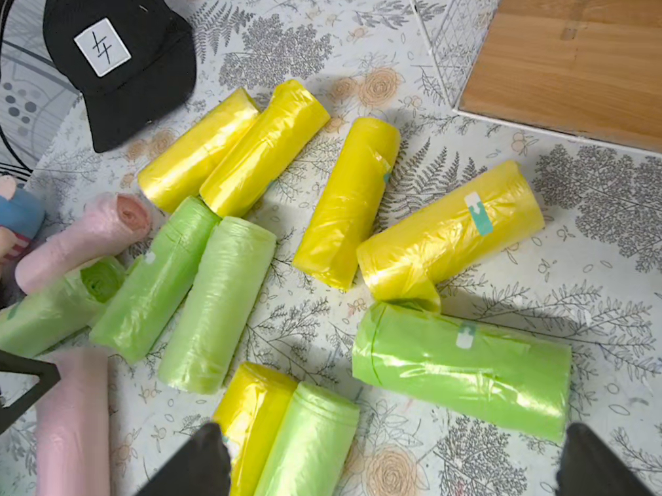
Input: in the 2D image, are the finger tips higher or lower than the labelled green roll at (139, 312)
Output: lower
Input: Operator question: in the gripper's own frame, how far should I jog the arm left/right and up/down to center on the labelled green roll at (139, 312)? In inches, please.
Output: left: 9, then down: 7
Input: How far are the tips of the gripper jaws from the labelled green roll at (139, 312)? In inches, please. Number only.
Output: 15
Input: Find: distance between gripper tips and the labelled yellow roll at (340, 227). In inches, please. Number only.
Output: 10
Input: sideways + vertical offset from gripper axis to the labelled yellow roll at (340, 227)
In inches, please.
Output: left: 2, then down: 3
